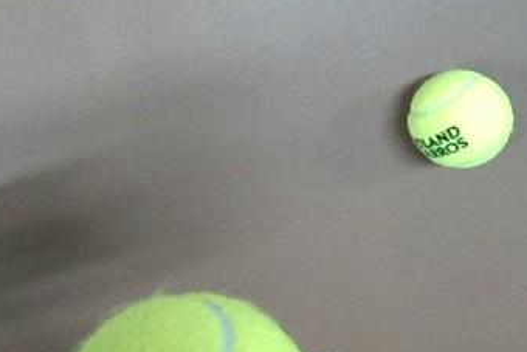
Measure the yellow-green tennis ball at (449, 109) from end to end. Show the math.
Physical span ≈ 6.7 cm
Edges: (424, 83), (495, 155)
Apparent span = √((495 - 424)² + (155 - 83)²) = 101 px
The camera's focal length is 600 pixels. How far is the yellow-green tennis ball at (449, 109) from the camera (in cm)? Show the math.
Depth = focal length · physical span / apparent span = 600 · 6.7 / 101 = 39.8 cm
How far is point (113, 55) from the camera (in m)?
0.437
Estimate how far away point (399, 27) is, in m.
0.435
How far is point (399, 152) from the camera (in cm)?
45.3
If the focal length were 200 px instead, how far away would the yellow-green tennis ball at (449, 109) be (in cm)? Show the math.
Depth = focal length · physical span / apparent span = 200 · 6.7 / 101 = 13.3 cm
